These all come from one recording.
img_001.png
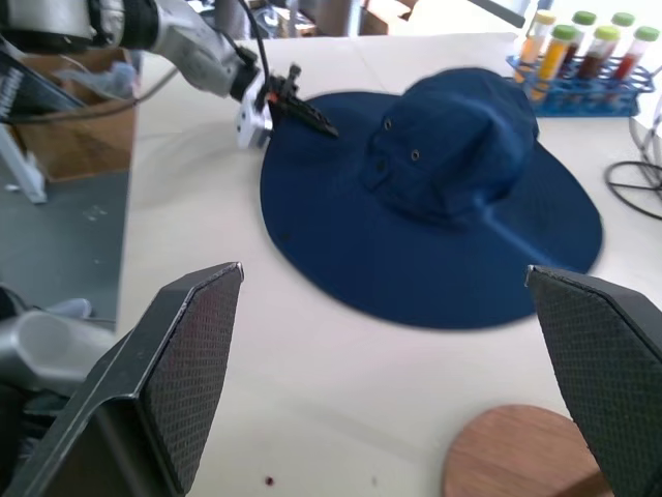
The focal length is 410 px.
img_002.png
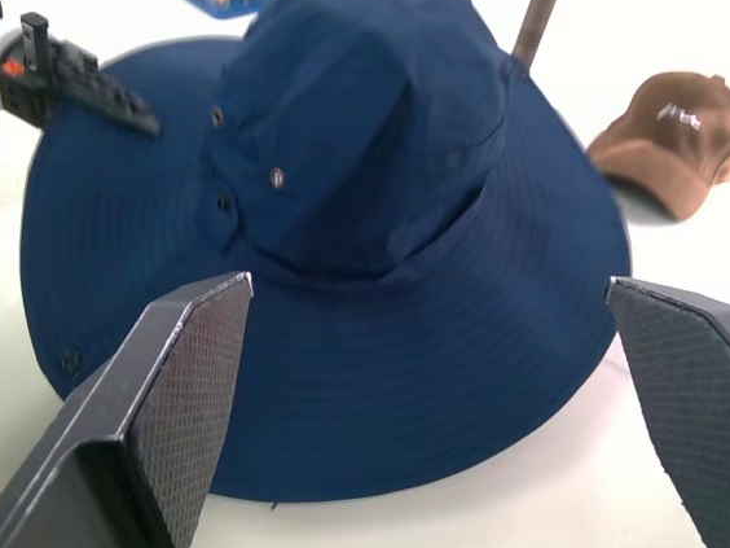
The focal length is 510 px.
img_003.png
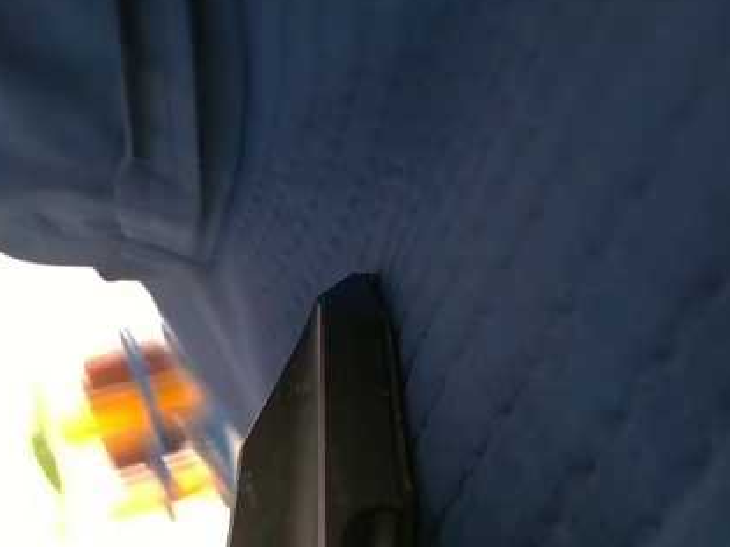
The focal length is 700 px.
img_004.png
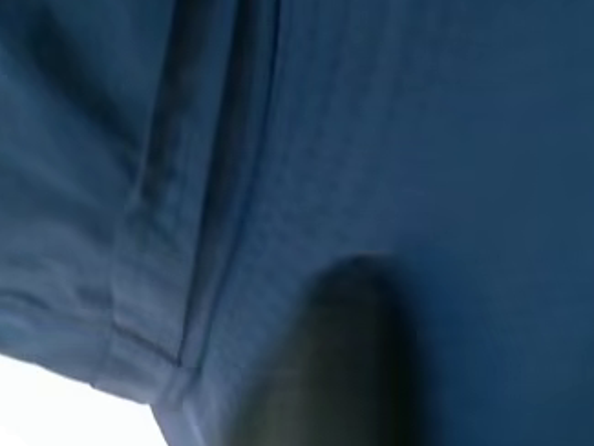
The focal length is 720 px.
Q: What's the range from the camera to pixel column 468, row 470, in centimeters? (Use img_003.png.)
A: around 6.9 cm
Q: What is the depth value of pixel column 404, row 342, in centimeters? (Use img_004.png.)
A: around 7.3 cm
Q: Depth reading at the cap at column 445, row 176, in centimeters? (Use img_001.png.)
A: around 42.9 cm
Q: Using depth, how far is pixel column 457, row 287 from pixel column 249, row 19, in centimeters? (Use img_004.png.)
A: around 6.7 cm
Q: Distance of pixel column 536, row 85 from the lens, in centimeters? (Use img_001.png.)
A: around 67.1 cm
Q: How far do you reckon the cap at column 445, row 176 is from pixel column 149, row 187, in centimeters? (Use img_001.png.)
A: around 33.0 cm
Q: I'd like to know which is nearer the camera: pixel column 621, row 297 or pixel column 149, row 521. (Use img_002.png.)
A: pixel column 149, row 521
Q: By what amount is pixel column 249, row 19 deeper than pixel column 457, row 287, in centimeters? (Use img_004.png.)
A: around 4.4 cm
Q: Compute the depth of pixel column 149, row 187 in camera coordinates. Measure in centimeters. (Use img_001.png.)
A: around 46.7 cm
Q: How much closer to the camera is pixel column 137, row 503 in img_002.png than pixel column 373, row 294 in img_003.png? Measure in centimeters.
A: 2.8 cm
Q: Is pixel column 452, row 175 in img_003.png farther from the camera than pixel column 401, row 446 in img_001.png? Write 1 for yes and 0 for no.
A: 0
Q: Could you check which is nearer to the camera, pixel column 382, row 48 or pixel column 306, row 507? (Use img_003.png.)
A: pixel column 306, row 507
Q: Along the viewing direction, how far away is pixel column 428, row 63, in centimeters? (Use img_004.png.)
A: around 9.9 cm
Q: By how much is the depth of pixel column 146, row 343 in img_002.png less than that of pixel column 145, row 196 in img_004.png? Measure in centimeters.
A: 7.4 cm
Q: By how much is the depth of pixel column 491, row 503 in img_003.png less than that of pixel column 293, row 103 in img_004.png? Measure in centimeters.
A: 5.4 cm
